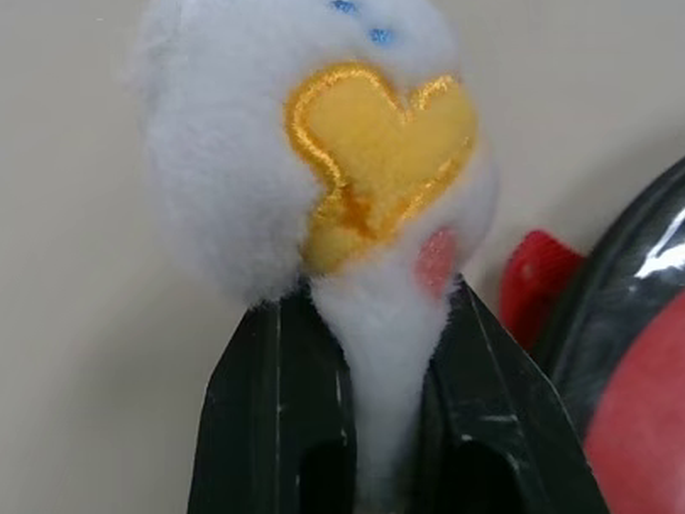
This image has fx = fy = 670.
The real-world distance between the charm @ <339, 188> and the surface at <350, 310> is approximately 0.013m.
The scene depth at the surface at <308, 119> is 0.070m.
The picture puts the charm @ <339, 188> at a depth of 0.070m.
